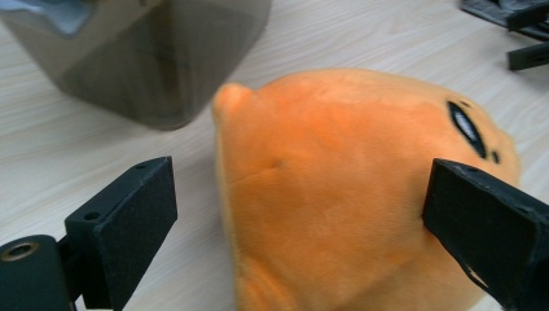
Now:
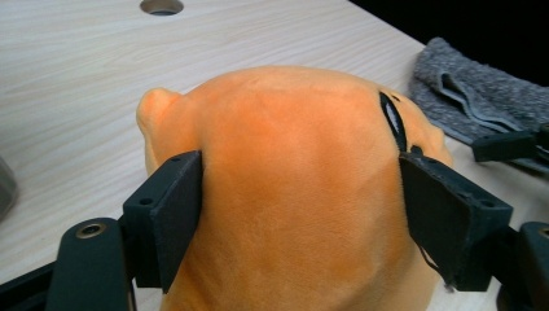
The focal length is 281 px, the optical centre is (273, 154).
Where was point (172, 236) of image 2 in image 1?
on the gripper
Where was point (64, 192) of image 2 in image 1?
[283, 24]
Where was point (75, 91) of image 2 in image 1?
out of view
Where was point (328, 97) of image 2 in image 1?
moved
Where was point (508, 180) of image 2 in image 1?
[528, 42]
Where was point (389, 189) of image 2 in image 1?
out of view
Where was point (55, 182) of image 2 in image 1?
[276, 20]
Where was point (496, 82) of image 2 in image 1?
out of view
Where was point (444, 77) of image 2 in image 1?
out of view
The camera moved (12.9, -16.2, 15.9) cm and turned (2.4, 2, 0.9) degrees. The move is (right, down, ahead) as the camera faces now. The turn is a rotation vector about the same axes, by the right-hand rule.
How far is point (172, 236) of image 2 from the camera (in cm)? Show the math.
Same point in image 1: it moves with the camera, so can't triangulate
Depth ~ 7.2 cm
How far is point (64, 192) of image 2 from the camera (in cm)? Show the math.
Same point in image 1: (283, 24)
Lens distortion: small
Corrected for the turn = (283, 24) rotated by (-2.4, -2, -0.9) degrees = (271, 38)
Shift in x = 271 - 64 = 207 px
Pixels from centre = 271 - 273 = -2 px
Depth = (focal length * move right - pixels from centre * move ahead) / shift = (281 * 12.9 - (-2) * 15.9) / 207 = (3624.9 - (-31.8)) / 207 = 3656.7 / 207 = 17.7 cm
